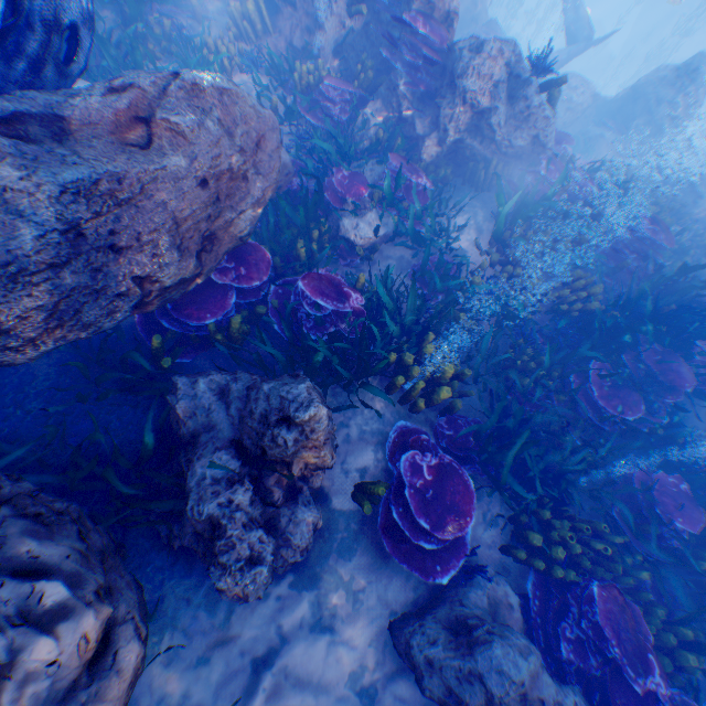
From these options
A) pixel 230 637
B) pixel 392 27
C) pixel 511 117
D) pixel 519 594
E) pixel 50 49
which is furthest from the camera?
pixel 392 27

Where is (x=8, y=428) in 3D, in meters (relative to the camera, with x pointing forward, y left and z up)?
(3.74, 3.65, -0.80)

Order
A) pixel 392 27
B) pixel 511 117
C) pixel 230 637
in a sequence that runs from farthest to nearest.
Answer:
pixel 392 27 → pixel 511 117 → pixel 230 637

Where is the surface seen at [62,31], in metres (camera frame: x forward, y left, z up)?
(3.88, 3.20, 3.54)

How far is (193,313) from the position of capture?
191 inches

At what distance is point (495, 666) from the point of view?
11.6 ft

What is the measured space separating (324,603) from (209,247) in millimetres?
4494

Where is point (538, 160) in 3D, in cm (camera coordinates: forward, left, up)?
(750, -395, 409)

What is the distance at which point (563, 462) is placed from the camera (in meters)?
5.43

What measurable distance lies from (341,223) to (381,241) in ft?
2.75

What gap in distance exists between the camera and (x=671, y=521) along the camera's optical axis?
5383mm

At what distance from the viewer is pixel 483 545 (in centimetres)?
501

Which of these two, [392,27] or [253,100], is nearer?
[253,100]

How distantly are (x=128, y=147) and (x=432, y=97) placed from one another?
258 inches

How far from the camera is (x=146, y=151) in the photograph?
3.69m

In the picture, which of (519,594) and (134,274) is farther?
(519,594)

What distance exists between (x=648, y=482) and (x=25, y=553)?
25.1 feet

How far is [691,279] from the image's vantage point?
7.17 meters

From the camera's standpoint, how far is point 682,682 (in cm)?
473

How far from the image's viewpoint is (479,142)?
7.29 metres

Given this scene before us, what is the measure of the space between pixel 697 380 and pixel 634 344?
1.64m

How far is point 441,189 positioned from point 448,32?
10.1ft

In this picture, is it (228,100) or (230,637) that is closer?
(230,637)
